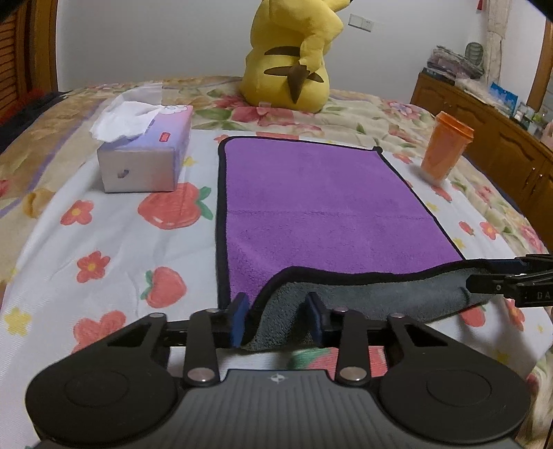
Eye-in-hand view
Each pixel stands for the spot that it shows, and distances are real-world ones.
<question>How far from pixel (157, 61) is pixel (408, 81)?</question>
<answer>66.7 inches</answer>
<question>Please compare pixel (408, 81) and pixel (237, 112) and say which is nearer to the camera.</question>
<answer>Pixel (237, 112)</answer>
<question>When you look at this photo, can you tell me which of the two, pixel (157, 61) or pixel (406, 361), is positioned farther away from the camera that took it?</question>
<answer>Pixel (157, 61)</answer>
